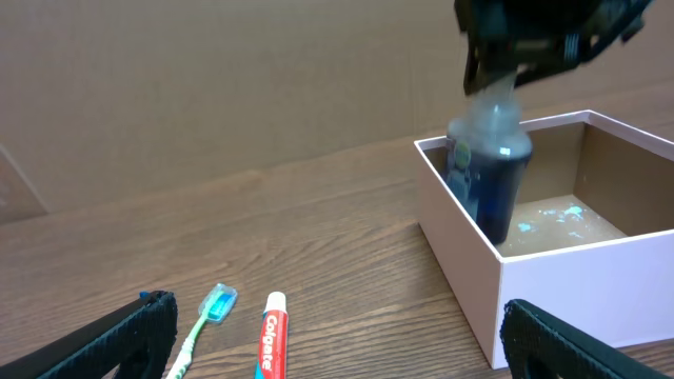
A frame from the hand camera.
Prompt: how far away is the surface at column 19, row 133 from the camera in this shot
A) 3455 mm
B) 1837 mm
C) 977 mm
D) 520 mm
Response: D)

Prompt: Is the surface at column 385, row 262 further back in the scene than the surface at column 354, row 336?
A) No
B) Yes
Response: B)

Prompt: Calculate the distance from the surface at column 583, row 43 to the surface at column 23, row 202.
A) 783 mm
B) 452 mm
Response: A)

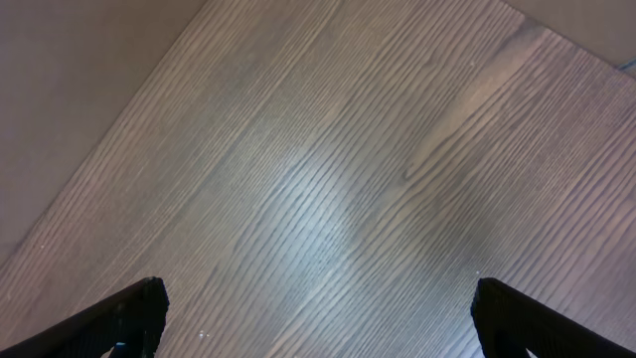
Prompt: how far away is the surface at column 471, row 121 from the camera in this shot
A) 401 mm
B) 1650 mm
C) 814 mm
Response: A)

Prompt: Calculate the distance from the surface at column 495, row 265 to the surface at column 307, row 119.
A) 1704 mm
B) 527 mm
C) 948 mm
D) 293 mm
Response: D)

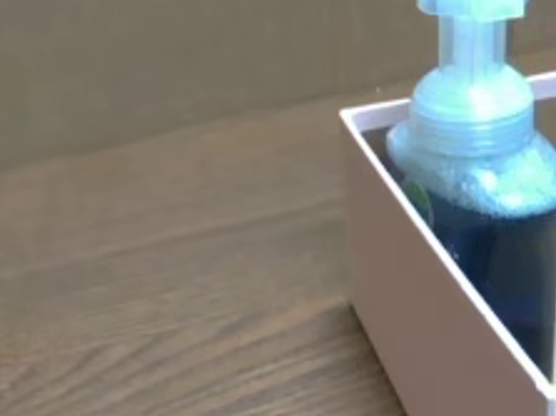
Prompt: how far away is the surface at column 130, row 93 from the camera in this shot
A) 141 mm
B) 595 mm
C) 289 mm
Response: B)

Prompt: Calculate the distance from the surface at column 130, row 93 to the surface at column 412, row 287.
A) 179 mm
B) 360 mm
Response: B)

